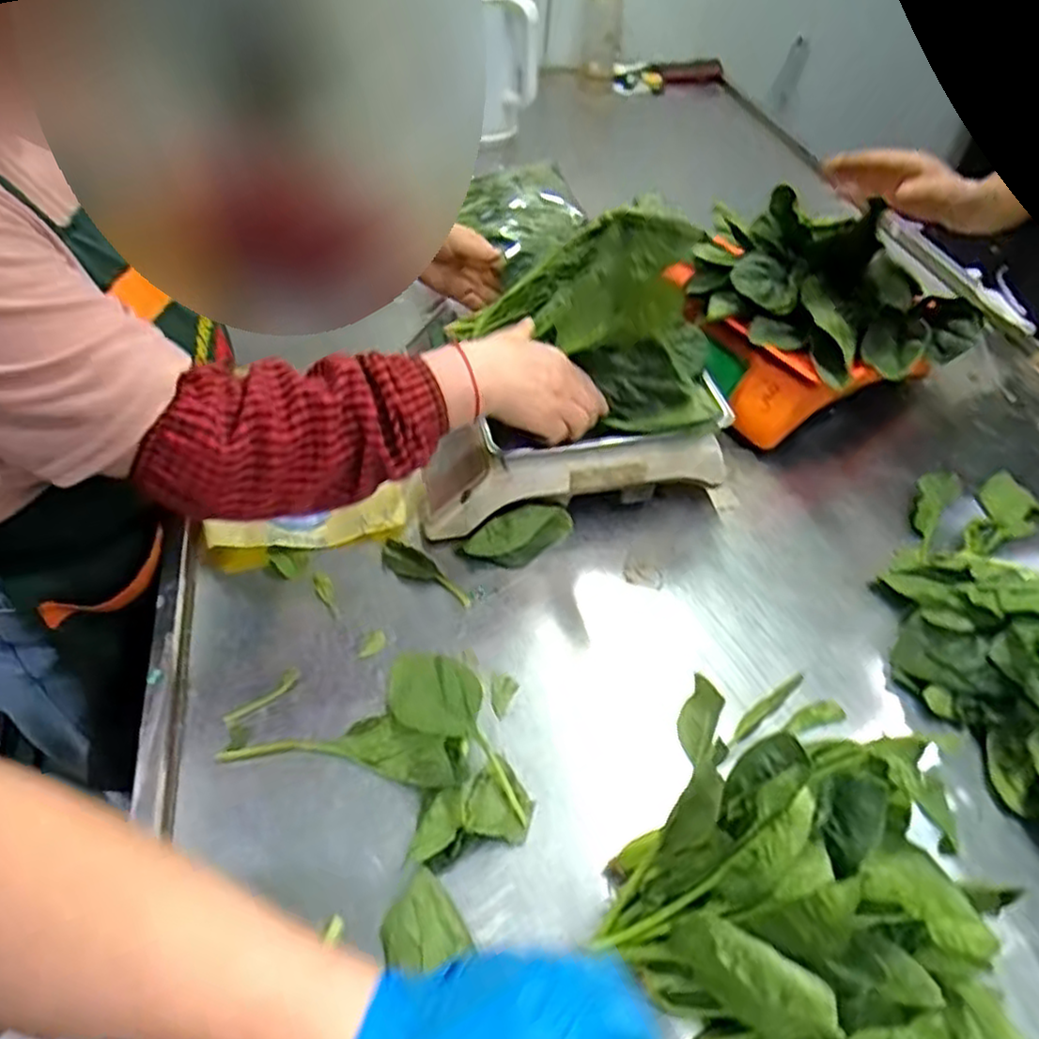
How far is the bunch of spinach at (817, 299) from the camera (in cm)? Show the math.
Endpoints: (715, 207), (973, 344)
True size ≈ 30.6 cm
Size in pixels = √((973 - 715)² + (344 - 207)²) = 292 px
Focal length ≈ 720 px
Depth = focal length × true size / size in pixels = 720 × 30.6 / 292 = 75.5 cm
